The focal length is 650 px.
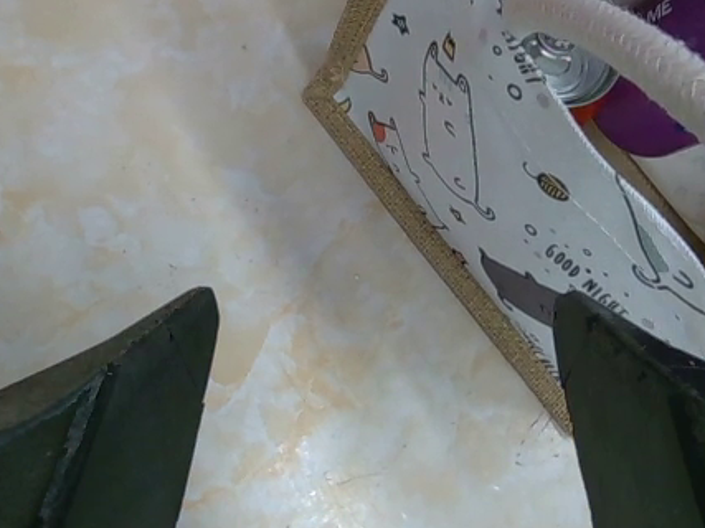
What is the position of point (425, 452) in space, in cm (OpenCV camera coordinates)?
(3.4, 8.8, 30.7)

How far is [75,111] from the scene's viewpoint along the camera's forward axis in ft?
0.95

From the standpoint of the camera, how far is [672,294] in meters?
0.17

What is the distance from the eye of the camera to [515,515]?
1.024ft

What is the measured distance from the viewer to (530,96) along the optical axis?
6.60 inches

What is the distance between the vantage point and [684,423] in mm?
83

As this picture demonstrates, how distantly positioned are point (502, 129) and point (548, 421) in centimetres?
18.6

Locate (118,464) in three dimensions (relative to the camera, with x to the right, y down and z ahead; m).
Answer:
(-0.035, 0.030, 0.099)

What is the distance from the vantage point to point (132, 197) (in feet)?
0.96

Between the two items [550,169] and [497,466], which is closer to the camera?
[550,169]

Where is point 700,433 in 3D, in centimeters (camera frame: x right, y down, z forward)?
(4.3, 2.1, 7.9)

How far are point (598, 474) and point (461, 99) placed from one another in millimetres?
121

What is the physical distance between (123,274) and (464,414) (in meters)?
0.17

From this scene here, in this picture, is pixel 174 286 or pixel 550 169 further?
pixel 174 286

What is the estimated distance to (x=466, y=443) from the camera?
1.020 ft

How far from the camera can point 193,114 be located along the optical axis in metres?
0.30

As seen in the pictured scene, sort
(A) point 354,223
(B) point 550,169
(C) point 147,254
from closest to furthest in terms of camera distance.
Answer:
(B) point 550,169 → (C) point 147,254 → (A) point 354,223

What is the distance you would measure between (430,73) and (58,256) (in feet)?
0.59

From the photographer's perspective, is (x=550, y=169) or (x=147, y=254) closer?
(x=550, y=169)

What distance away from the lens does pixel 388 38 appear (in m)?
0.22

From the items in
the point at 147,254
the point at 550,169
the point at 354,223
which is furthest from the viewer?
the point at 354,223

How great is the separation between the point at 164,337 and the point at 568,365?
8.2 centimetres

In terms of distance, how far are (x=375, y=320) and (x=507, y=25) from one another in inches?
6.89
